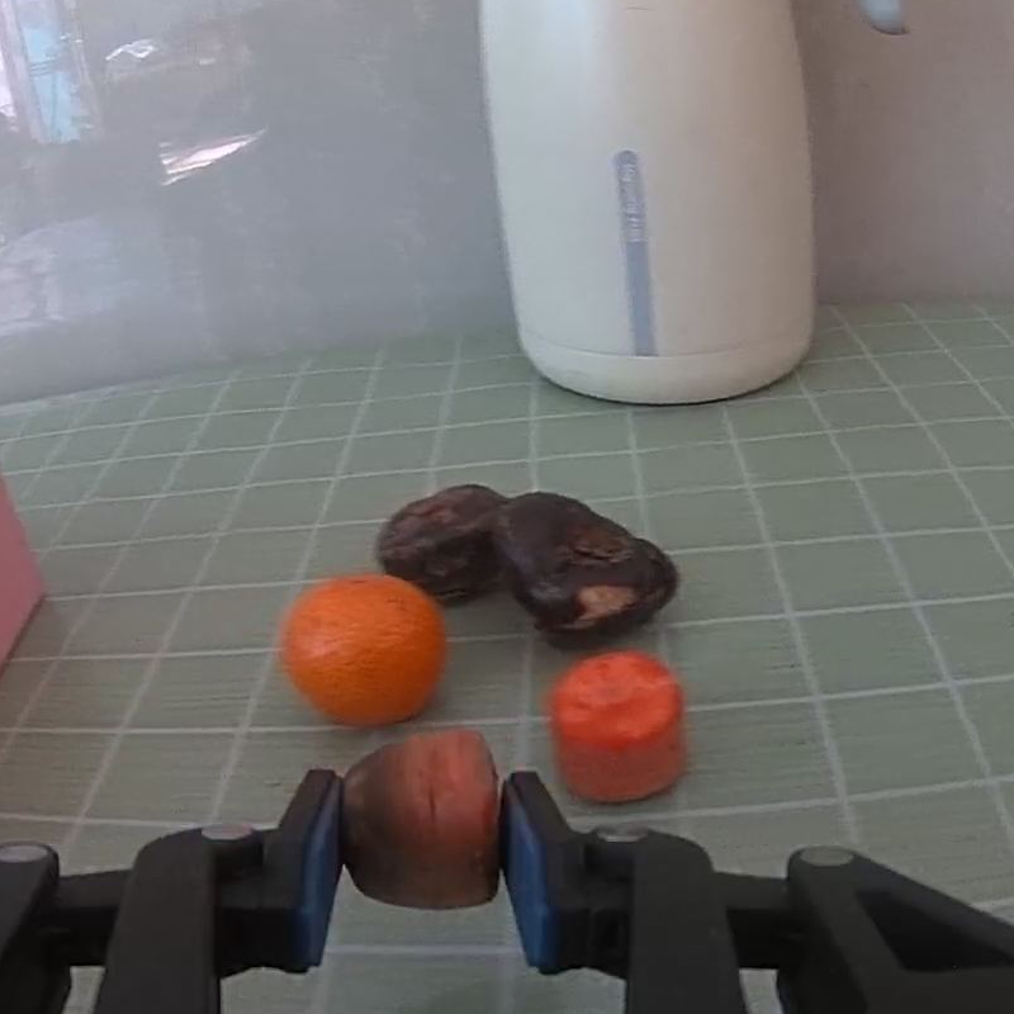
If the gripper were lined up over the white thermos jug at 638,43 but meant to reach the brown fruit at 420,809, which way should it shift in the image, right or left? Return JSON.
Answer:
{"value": "left"}
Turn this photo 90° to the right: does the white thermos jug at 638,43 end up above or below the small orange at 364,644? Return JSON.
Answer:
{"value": "below"}
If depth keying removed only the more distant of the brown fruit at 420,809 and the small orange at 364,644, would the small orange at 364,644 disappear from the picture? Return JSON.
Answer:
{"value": "yes"}
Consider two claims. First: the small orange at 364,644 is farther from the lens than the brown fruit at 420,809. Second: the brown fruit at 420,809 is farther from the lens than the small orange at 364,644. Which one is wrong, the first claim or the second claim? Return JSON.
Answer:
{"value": "the second claim"}
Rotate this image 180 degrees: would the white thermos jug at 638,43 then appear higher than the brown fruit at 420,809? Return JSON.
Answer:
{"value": "no"}
